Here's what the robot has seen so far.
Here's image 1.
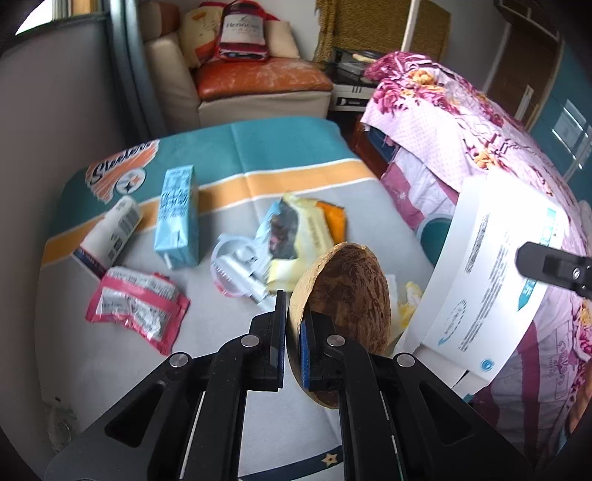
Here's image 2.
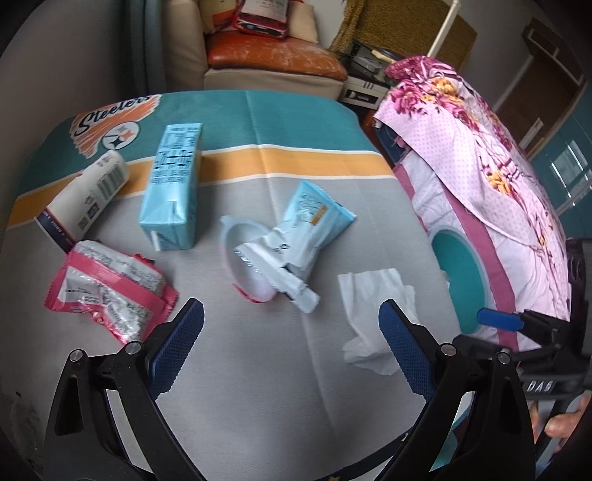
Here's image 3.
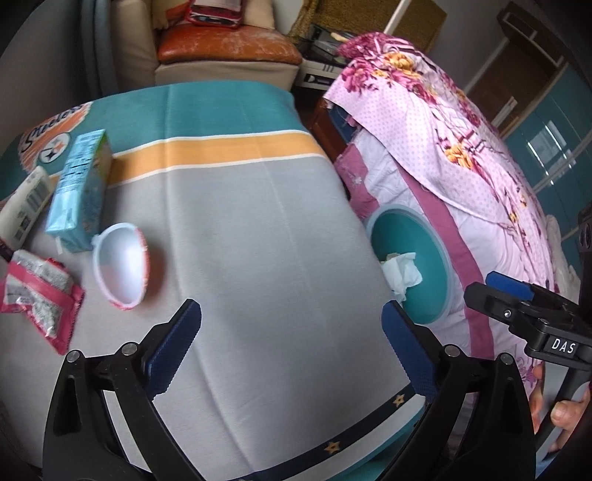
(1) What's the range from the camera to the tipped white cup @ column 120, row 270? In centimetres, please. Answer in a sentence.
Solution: It's 15.8 cm away.
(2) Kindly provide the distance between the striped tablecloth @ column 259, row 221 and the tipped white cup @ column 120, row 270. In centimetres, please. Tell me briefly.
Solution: Around 14.1 cm, point to point.
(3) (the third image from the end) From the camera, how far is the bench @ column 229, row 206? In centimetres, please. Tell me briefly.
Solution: 28.7 cm.
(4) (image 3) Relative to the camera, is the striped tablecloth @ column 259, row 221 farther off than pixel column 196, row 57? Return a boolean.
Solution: False
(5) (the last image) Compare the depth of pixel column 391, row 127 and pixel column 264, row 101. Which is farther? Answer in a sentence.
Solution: I'd go with pixel column 391, row 127.
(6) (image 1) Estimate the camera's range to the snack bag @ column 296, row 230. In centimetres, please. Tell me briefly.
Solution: Approximately 21.7 cm.
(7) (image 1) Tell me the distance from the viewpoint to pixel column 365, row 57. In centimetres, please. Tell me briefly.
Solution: Close to 96.7 cm.
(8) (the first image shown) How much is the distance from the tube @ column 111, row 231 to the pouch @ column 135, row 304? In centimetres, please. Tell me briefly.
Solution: Just about 9.8 cm.
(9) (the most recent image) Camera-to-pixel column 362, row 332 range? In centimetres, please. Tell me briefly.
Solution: 20.4 cm, roughly.
